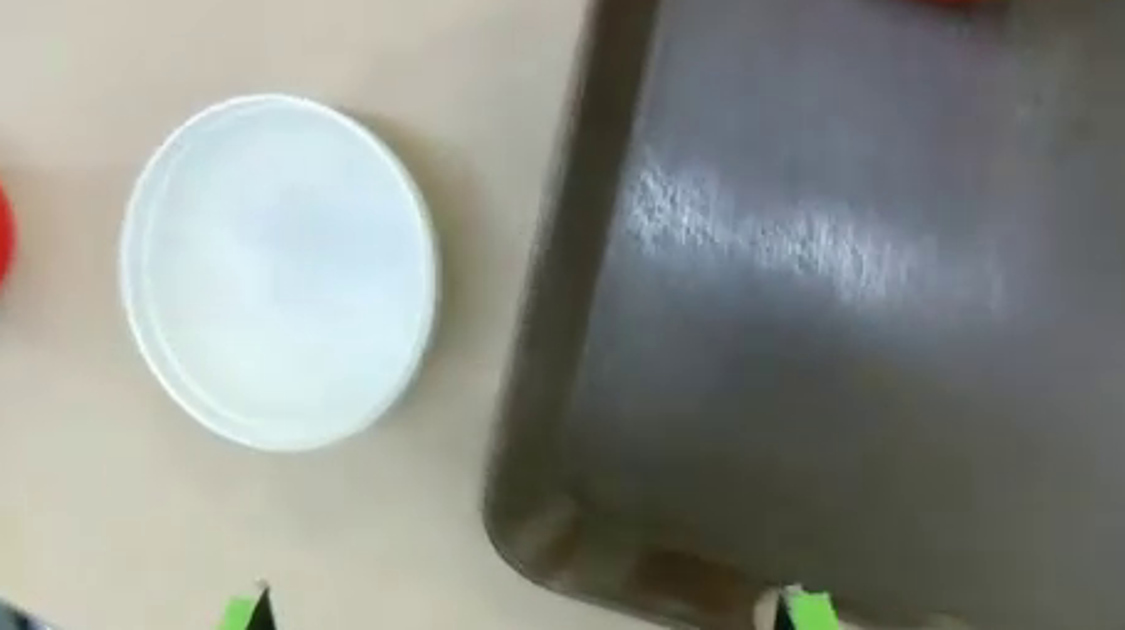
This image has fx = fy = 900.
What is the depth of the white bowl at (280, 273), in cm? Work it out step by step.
True size ≈ 11.6 cm
Edge pixels: (278, 95), (278, 450)
Size in pixels = 450 - 95 = 355 px
Depth = focal length * true size / size in pixels = 900 * 11.6 / 355 = 29.4 cm
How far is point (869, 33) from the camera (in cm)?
26.1
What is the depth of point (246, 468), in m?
0.348
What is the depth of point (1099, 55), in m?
0.242
